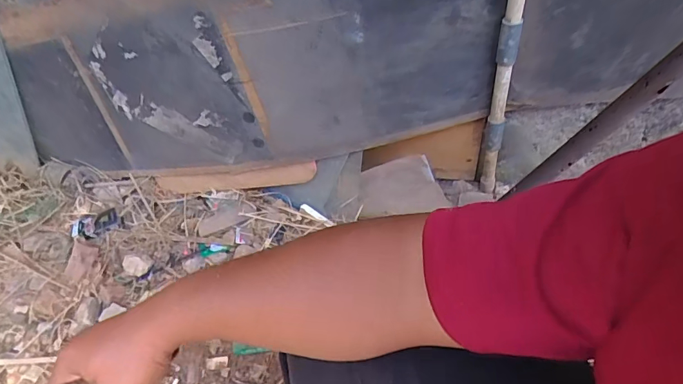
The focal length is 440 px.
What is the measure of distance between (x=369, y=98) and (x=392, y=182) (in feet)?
0.69

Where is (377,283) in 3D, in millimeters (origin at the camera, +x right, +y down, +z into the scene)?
(28, 73, 350)

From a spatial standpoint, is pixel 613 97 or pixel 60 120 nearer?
pixel 613 97

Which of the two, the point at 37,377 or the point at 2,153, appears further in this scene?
the point at 2,153

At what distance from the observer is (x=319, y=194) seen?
1.05 m

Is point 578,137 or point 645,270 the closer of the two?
point 645,270

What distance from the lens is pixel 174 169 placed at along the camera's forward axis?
3.636 ft

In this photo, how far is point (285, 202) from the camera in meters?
1.08

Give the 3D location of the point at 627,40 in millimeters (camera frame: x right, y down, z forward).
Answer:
(553, -293, 851)

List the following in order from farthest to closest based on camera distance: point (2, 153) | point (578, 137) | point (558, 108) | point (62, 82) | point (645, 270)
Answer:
1. point (2, 153)
2. point (62, 82)
3. point (558, 108)
4. point (578, 137)
5. point (645, 270)

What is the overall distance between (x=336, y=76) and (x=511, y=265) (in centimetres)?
66.0

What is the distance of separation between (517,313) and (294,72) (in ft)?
2.27

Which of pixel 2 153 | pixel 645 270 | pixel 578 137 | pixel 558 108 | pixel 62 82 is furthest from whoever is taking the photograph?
pixel 2 153

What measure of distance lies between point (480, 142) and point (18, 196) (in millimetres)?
1207

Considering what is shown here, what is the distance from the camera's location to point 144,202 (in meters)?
1.12

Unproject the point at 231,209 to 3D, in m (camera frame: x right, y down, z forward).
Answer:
(-0.265, 0.041, 1.061)

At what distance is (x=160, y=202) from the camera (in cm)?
113.5

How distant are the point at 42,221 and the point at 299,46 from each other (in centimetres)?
82.9

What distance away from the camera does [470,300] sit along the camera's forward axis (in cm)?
30.2

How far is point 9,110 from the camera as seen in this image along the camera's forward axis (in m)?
1.17

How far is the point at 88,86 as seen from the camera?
1.04m

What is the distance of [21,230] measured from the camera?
111.0cm

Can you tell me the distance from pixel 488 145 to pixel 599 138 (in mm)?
239
